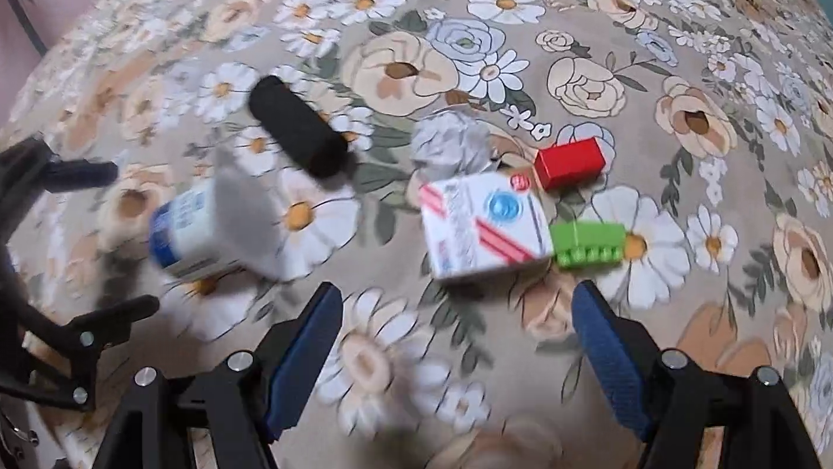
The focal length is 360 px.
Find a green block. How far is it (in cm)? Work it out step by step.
Position in the image: (589, 243)
Edge pixels: (588, 220), (589, 267)
Size in the image = sqrt((589 - 588)**2 + (267 - 220)**2) = 47 px
True size ~ 2.5 cm
Depth = focal length * true size / size in the image = 360 * 2.5 / 47 = 19.1 cm
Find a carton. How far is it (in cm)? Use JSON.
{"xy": [483, 226], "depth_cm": 15.9}
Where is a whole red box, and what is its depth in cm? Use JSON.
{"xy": [569, 163], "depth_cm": 20.8}
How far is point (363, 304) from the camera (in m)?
0.180
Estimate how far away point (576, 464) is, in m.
0.133
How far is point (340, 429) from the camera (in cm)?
14.4
